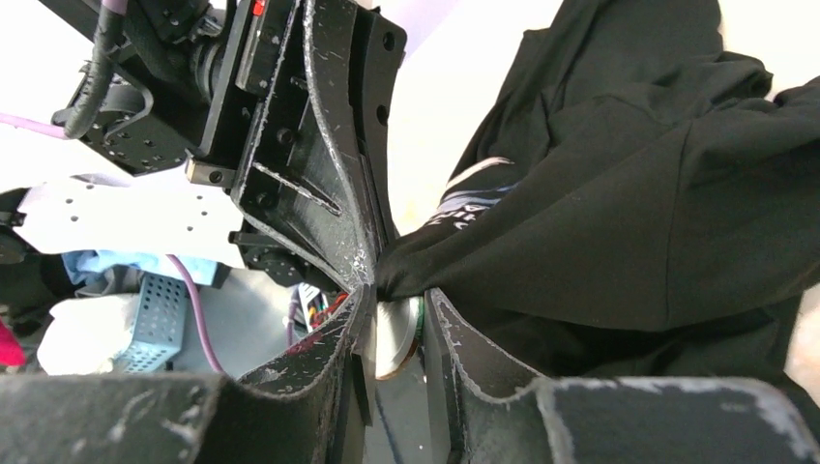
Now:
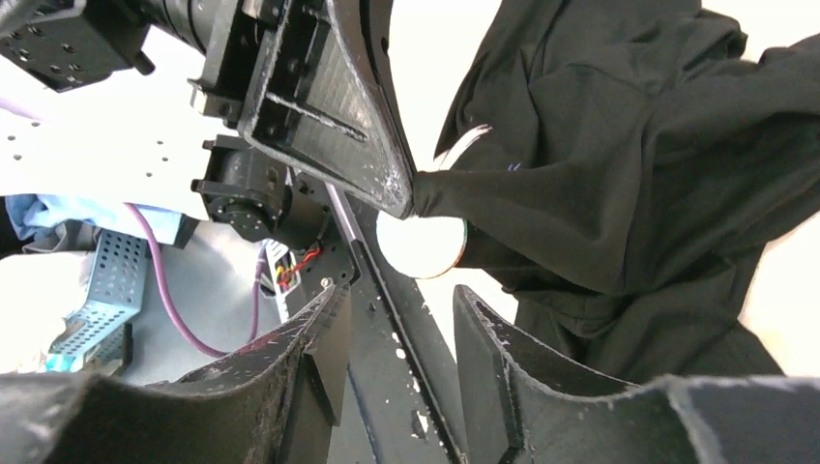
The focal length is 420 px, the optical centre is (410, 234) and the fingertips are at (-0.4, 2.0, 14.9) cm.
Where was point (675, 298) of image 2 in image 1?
[720, 355]
